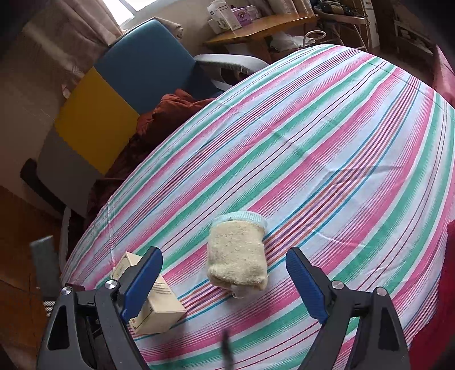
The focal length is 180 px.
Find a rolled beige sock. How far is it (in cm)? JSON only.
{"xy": [237, 256], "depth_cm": 13.9}
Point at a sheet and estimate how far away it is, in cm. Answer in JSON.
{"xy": [326, 136], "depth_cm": 18.5}
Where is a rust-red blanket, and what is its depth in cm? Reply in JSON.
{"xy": [170, 113], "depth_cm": 35.6}
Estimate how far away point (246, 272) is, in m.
0.13
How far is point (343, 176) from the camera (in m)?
0.16
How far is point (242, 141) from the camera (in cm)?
24.7
